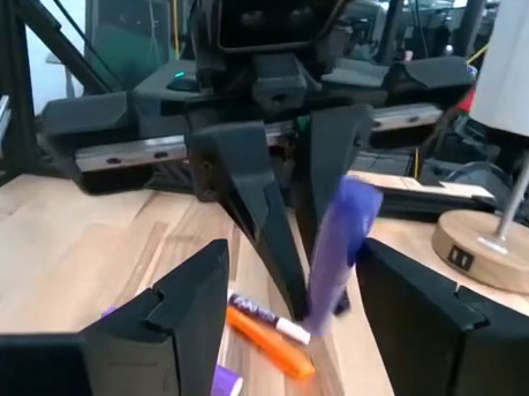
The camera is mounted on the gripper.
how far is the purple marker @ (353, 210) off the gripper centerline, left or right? right: 0.4 in
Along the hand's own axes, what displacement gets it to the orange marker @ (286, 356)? right: 0.3 in, then down: 6.4 in, then forward: 4.9 in
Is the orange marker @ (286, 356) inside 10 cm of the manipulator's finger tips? nope
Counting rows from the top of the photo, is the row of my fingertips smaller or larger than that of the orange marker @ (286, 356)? smaller
